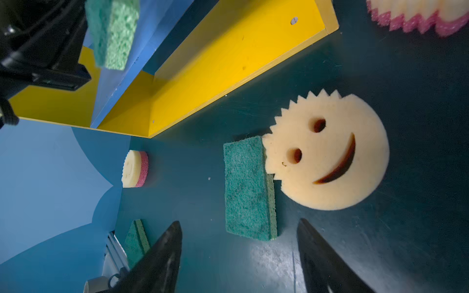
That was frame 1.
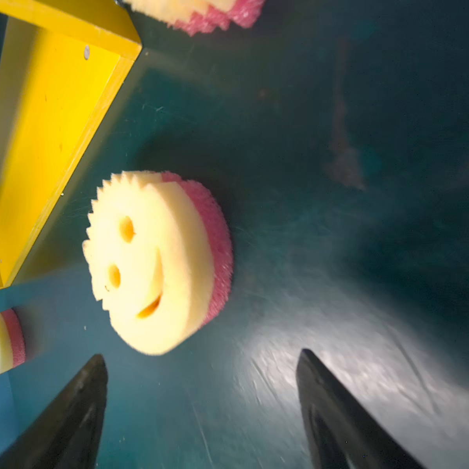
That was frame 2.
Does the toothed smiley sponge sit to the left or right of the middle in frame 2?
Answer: left
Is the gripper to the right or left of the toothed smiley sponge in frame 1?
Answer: left
